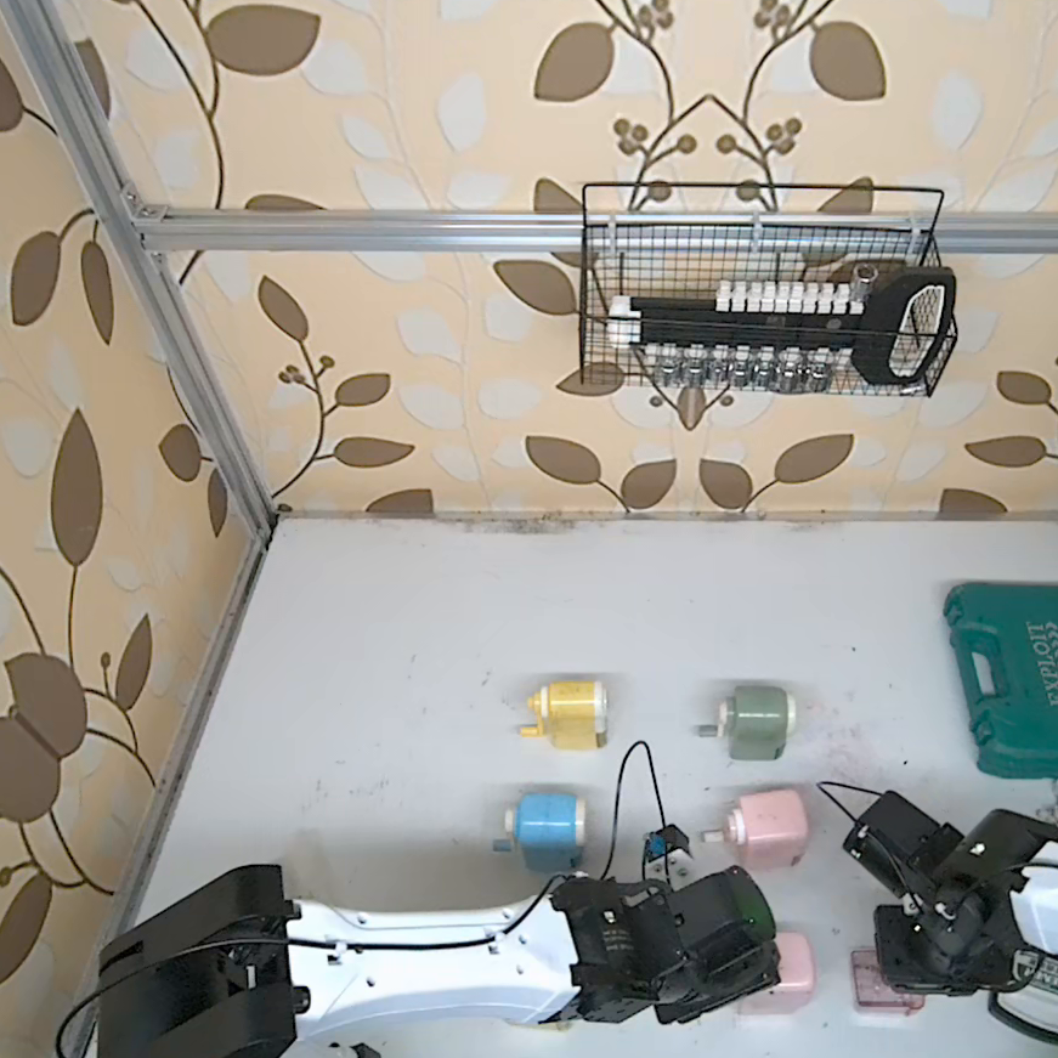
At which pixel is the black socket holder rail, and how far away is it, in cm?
(897, 318), 84.4 cm
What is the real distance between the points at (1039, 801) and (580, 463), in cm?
68.7
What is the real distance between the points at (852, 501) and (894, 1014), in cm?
67.6
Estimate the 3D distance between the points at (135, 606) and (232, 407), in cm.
29.0
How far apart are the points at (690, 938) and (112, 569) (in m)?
0.715
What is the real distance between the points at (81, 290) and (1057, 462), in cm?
116.4
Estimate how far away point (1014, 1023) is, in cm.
81.5
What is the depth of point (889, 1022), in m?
0.826
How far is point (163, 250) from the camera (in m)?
0.958
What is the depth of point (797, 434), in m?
1.165
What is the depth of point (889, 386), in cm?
90.8
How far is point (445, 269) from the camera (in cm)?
98.7
